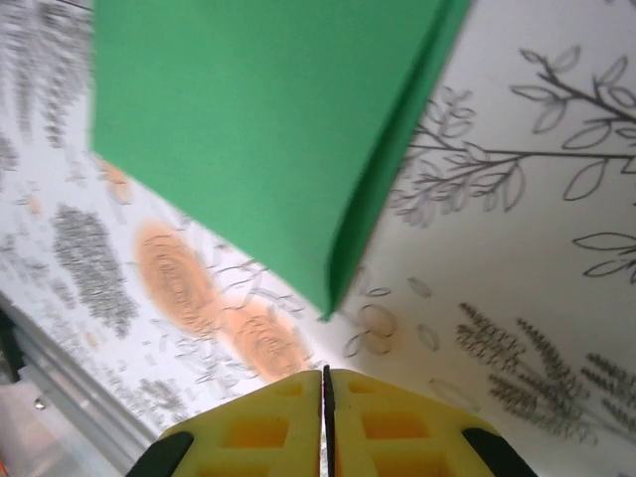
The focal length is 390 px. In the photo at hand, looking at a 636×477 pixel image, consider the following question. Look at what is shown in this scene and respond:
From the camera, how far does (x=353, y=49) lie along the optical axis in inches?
2.71

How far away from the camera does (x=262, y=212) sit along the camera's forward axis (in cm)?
9.7

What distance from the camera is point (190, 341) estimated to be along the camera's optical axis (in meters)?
0.14

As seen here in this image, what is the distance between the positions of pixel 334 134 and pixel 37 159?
0.465 feet

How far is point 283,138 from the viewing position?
0.09 metres

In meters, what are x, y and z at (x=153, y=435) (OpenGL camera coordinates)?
(-0.087, -0.103, -0.199)

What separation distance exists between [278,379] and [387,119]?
0.281 ft

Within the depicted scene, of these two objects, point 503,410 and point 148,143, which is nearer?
point 503,410

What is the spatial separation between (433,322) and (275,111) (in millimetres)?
56

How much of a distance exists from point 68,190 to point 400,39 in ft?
0.47

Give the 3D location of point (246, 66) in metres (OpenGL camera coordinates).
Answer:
(-0.016, 0.037, -0.083)

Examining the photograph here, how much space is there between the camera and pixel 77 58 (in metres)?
0.12

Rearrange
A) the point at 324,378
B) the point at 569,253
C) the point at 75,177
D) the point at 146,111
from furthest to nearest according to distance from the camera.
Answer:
the point at 75,177 > the point at 146,111 > the point at 324,378 > the point at 569,253

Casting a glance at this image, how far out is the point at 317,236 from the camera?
0.294 feet

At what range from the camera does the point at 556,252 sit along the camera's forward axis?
6.3 centimetres

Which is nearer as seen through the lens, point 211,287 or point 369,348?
point 369,348

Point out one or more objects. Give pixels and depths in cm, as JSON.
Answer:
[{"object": "paper", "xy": [249, 129], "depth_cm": 8.9}]

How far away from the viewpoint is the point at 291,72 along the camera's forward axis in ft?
0.25
